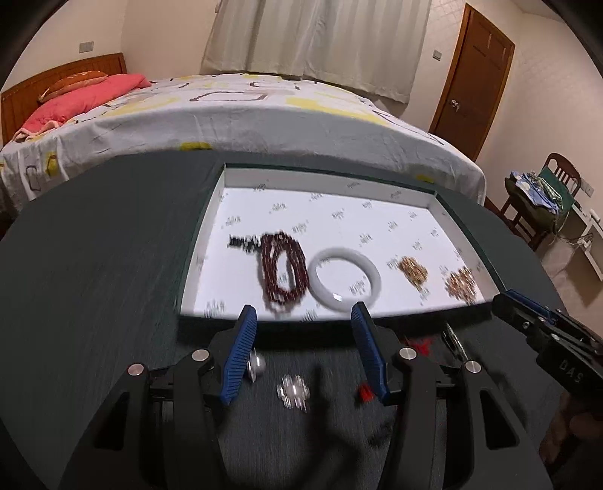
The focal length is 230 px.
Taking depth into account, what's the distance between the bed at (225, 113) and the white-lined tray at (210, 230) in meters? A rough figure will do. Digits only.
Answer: 0.35
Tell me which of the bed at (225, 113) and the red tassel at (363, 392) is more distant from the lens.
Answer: bed
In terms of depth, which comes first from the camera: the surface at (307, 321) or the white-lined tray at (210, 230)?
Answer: surface at (307, 321)
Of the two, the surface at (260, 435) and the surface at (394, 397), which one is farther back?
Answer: surface at (260, 435)
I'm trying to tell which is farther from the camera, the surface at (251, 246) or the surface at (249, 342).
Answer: surface at (251, 246)
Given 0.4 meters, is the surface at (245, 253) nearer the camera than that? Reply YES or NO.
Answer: YES
